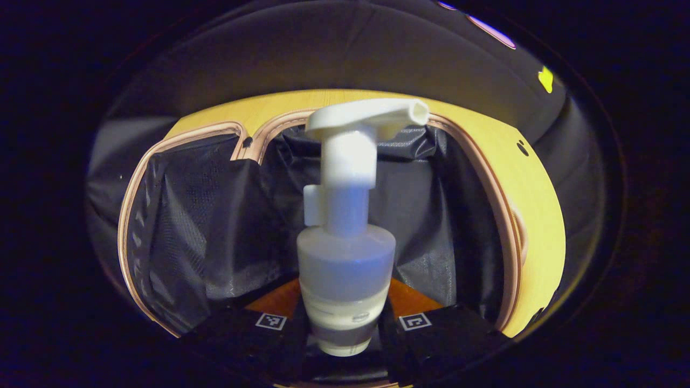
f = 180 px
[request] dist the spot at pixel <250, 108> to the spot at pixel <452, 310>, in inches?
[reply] It comes to 17.2 inches.
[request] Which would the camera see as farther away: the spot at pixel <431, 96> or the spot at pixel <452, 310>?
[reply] It's the spot at pixel <431, 96>.
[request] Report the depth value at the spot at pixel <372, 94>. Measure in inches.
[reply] That's 12.1 inches.
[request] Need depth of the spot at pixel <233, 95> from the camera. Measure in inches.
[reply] Around 10.2 inches.
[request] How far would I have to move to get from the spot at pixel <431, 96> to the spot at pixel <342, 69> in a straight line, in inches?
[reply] Approximately 8.6 inches.
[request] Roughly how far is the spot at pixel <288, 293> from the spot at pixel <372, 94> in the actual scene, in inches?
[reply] Somewhere around 15.6 inches.
